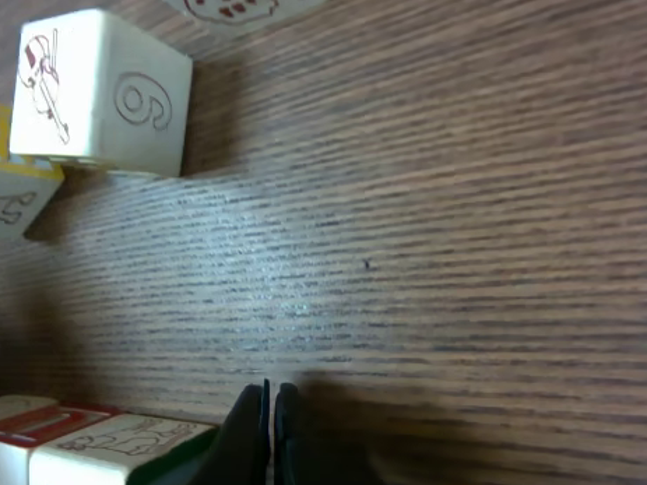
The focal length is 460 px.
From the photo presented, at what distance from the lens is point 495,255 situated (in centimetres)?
8.2

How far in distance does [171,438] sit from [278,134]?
71 mm

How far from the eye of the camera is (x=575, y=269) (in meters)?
0.078

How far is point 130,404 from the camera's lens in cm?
11.7

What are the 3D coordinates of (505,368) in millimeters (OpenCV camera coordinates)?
(31, 21, 81)

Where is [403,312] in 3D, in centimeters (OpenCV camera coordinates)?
(1.5, 1.3, 8.9)

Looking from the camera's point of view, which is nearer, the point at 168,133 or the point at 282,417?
the point at 282,417

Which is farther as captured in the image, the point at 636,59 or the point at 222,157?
the point at 222,157

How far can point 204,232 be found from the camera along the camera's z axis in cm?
10.9

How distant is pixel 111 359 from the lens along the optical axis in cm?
12.1

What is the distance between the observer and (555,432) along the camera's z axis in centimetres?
7.8

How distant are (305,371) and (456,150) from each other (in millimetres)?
53

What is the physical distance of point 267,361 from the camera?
100 millimetres

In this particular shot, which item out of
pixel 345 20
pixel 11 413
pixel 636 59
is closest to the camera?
pixel 636 59

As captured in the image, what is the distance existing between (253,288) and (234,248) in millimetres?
11

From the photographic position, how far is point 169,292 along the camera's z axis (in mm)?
113

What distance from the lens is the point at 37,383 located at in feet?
0.444

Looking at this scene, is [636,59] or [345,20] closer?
[636,59]

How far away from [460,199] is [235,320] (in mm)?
56

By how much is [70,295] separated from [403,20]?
0.382ft

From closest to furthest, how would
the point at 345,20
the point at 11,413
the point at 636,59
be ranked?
the point at 636,59
the point at 345,20
the point at 11,413

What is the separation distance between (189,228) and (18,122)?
0.046 meters

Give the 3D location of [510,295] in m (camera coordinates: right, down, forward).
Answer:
(0.032, 0.009, 0.081)
